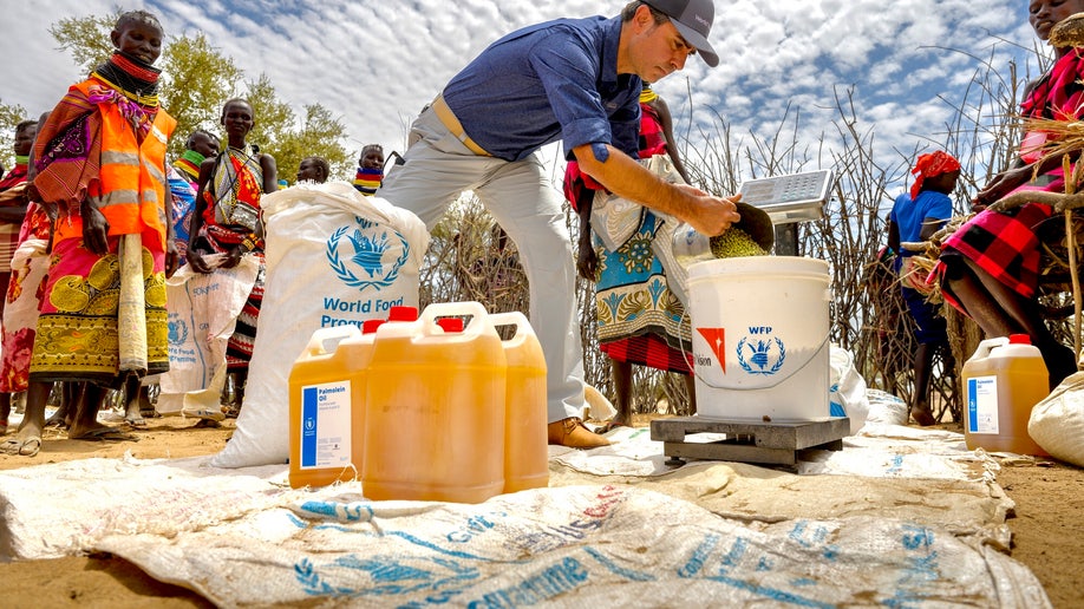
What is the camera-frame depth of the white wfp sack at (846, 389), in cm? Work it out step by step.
Opposite edges: (849, 352), (850, 434)
Real size parallel to the image plane: about 34.7 cm
Size in the image = sqrt((850 - 849)^2 + (434 - 352)^2) = 82 px
Focal length: about 700 px
Depth = focal length * real size / size in the image = 700 * 34.7 / 82 = 296.2 cm
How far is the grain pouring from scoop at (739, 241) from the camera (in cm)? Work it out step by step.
Opposite edges: (712, 254), (767, 251)
Real size parallel to the image plane: about 18.5 cm
Size in the image = sqrt((767 - 712)^2 + (254 - 251)^2) = 55 px
Depth = focal length * real size / size in the image = 700 * 18.5 / 55 = 235.5 cm
